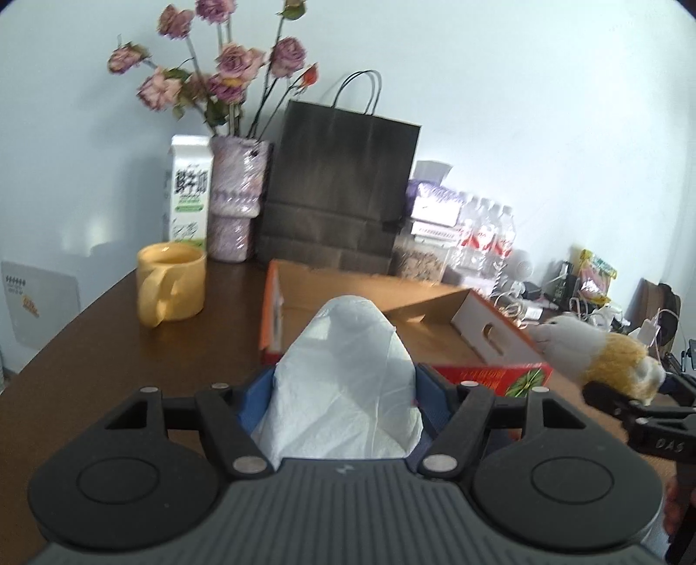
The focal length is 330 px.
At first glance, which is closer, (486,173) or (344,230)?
(344,230)

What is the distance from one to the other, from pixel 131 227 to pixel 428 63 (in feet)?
2.59

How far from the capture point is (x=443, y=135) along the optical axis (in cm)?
64.7

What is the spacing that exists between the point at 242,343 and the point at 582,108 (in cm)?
101.1

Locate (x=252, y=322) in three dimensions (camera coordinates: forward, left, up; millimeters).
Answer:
(417, 123, -43)

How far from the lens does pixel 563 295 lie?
2.539 ft

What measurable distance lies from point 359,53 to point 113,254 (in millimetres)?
754

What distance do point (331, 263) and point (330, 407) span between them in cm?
50.9

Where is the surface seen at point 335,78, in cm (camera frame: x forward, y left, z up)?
(58.0, 2.3, 44.7)

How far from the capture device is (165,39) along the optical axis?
485 mm

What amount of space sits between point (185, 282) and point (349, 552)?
0.39 metres

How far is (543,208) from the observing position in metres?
0.73

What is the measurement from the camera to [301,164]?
556mm

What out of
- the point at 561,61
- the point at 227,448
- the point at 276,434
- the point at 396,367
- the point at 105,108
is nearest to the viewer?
the point at 227,448

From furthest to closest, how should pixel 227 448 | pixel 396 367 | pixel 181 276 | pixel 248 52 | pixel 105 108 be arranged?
pixel 105 108 → pixel 248 52 → pixel 181 276 → pixel 396 367 → pixel 227 448

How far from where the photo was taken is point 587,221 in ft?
2.49

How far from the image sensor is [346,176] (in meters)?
0.57

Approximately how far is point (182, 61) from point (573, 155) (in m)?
1.01

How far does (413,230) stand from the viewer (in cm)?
56.5

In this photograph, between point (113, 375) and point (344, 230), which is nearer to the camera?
point (113, 375)

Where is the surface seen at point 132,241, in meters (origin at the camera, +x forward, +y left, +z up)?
(0.666, 0.523, 0.119)

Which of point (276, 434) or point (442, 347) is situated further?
point (442, 347)

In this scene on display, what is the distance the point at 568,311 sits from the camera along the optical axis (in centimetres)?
74.4
